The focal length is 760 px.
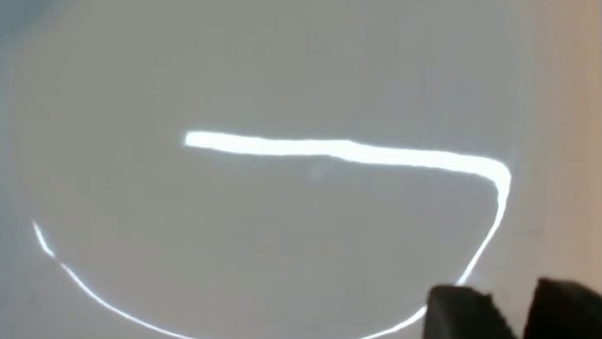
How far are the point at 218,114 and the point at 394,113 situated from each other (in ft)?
0.218

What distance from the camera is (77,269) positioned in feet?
0.877

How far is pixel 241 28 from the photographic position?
292mm

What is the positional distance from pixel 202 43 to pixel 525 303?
0.151 metres

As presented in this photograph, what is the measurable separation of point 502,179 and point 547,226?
0.074 ft

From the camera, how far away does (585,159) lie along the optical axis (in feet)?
0.943

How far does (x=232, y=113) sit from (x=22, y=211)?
8.5 centimetres

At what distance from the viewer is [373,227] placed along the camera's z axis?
28.1cm

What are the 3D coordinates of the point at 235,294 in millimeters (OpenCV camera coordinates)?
(-23, 44, 271)

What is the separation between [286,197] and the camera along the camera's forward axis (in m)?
0.280

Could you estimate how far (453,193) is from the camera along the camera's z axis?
286 mm

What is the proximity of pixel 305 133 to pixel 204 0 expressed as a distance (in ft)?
0.217

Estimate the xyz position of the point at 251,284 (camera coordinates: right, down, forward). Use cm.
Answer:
(-1.8, 4.1, 27.2)

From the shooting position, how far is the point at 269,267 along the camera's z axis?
274 mm

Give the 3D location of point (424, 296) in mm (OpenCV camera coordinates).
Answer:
(43, 45, 277)

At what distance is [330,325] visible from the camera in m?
0.271

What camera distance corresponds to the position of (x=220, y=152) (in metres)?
0.282

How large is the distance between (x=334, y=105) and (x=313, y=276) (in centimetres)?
6.5

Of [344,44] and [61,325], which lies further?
[344,44]

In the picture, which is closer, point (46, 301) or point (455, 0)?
point (46, 301)

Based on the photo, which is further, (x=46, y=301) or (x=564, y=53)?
(x=564, y=53)
